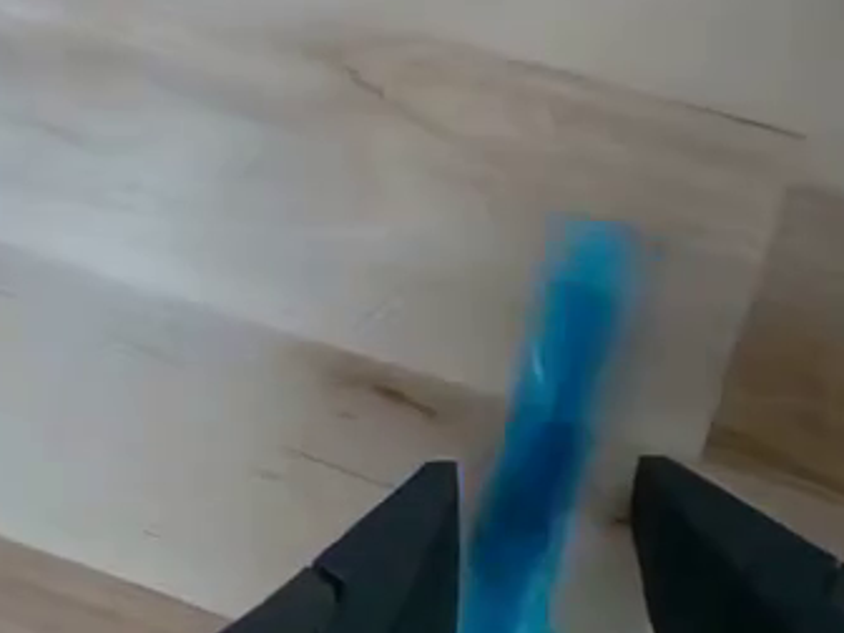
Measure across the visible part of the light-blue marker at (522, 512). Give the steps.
Actual span ≈ 1.2 cm
Opposite edges: (481, 504), (572, 522)
Span in the image = sqrt((572 - 481)^2 + (522 - 504)^2) = 93 px
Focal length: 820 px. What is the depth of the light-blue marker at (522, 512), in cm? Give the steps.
Distance = focal length * actual span / span in the image = 820 * 1.2 / 93 = 10.6 cm
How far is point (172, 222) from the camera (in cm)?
10.8
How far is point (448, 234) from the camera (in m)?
0.10
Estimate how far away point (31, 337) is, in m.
0.11
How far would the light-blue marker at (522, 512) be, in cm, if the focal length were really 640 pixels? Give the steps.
Distance = focal length * actual span / span in the image = 640 * 1.2 / 93 = 8.3 cm
